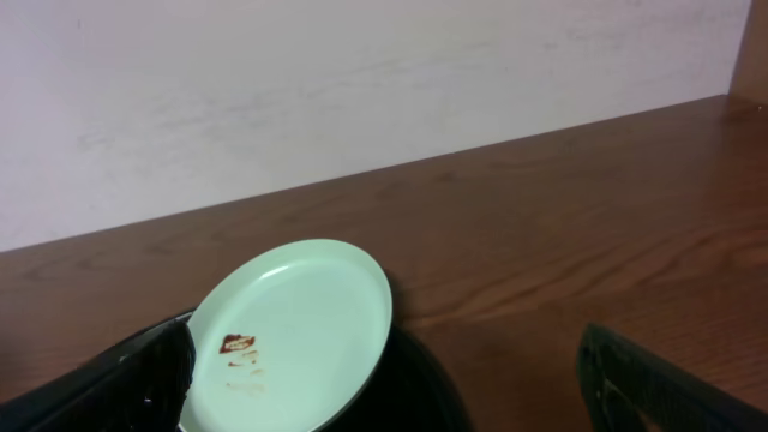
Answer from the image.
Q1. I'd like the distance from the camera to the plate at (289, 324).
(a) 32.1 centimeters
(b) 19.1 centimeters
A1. a

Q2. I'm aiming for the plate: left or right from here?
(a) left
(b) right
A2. a

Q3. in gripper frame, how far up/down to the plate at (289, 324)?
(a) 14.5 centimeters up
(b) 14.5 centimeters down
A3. b

